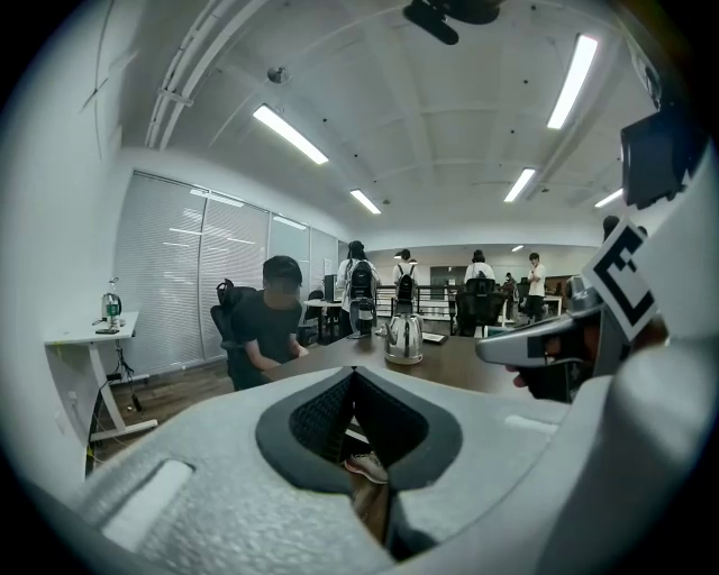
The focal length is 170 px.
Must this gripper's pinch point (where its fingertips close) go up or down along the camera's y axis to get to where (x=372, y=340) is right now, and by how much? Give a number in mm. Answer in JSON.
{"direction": "down", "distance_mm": 245}

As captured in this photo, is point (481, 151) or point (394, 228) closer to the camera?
point (481, 151)

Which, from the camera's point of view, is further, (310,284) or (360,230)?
(360,230)

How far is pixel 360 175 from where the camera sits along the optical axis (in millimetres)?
3605

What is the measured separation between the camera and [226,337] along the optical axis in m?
0.989

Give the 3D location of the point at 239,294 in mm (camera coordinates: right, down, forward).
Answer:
(-953, 82, 1241)

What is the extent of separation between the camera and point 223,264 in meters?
2.054

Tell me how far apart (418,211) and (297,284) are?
178.35 inches

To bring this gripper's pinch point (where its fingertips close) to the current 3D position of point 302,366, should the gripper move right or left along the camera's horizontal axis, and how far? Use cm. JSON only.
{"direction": "left", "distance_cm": 20.0}

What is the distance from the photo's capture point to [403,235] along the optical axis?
467.5 cm

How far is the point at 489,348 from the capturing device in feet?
0.440

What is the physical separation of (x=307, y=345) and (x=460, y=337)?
8.254 ft

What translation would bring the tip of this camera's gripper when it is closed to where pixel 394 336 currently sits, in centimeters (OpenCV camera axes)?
(13.3, 13.4, 48.5)

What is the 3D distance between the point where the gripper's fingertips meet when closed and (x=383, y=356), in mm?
616

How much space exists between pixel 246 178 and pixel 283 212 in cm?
91.8

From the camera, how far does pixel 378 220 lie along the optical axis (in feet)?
16.203

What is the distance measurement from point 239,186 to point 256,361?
8.710 feet

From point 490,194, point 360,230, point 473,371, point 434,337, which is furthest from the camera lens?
point 360,230

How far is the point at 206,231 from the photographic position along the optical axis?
5.899ft

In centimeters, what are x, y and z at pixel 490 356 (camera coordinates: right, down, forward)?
(13.0, 6.9, 13.2)

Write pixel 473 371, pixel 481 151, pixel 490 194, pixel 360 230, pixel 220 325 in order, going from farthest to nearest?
pixel 360 230 > pixel 490 194 > pixel 481 151 > pixel 220 325 > pixel 473 371

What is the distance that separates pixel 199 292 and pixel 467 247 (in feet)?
18.835

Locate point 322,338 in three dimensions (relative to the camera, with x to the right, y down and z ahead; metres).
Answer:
(-0.624, 1.020, 3.110)

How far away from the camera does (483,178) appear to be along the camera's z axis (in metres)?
3.127

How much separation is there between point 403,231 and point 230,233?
13.664 feet

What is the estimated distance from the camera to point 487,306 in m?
1.486

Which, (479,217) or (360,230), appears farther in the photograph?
(360,230)
